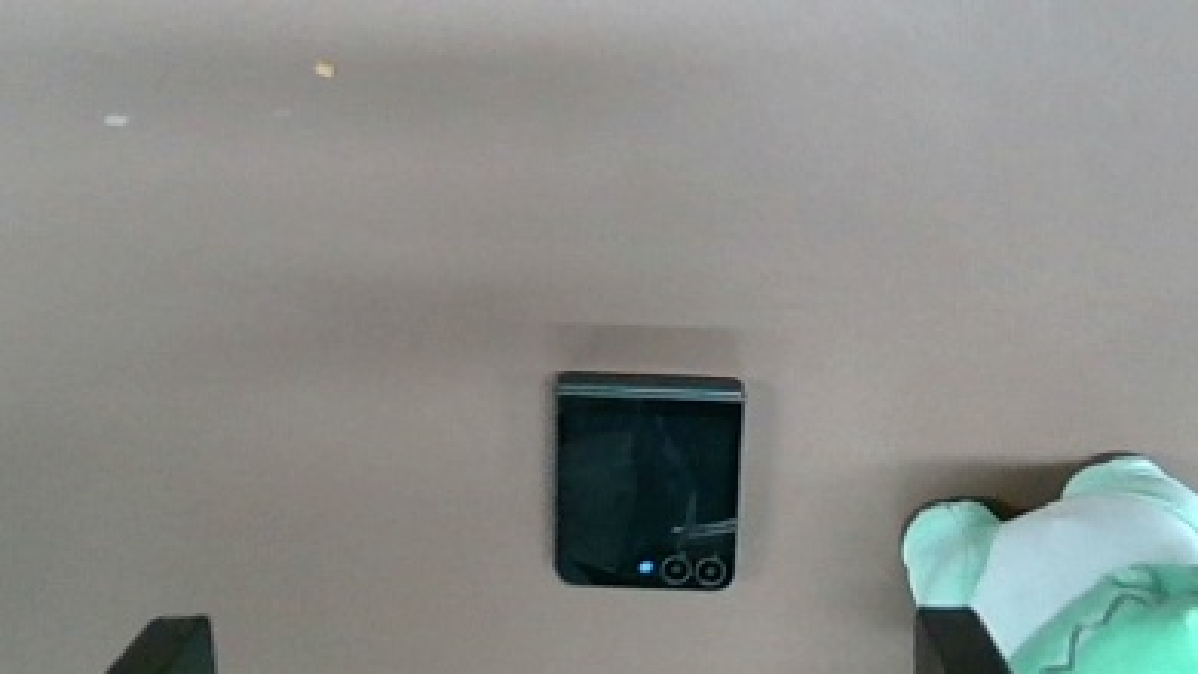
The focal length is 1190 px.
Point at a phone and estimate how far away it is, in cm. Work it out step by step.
Pixel: (651, 479)
Edges: (648, 375), (648, 589)
Apparent size = 589 − 375 = 214 px
True size ≈ 8.5 cm
Depth = focal length × true size ÷ apparent size = 1190 × 8.5 ÷ 214 = 47.3 cm
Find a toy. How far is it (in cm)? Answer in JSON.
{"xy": [1178, 654], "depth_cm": 29.5}
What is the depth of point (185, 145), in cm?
44.0
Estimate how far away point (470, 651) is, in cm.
47.7
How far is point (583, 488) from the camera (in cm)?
44.9
